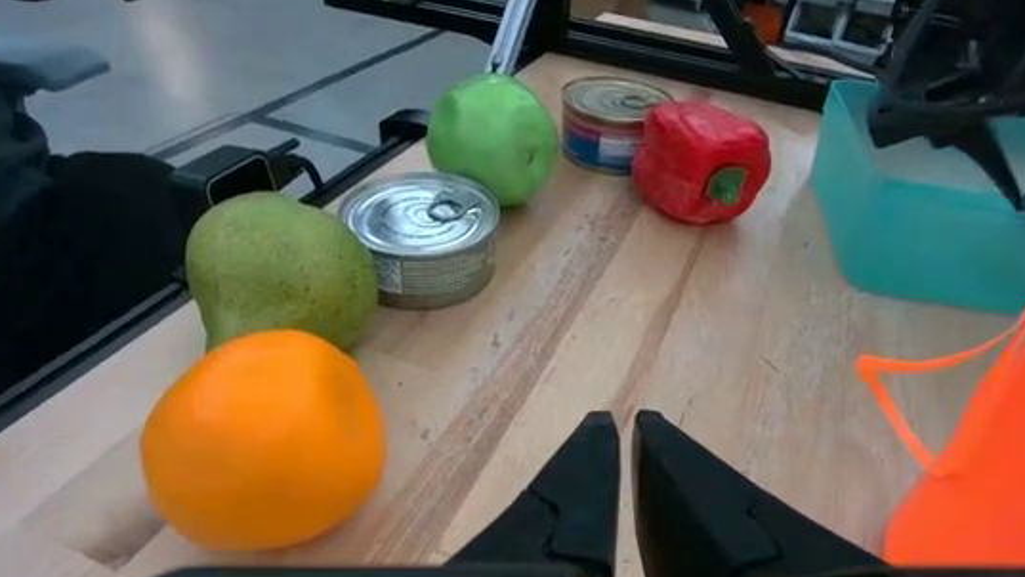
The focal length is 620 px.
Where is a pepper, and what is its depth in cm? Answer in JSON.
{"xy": [703, 163], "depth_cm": 37.9}
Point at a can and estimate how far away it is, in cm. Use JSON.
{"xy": [418, 216], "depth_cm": 33.6}
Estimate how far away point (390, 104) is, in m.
2.439
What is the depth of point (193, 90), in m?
2.357
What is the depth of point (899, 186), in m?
0.331
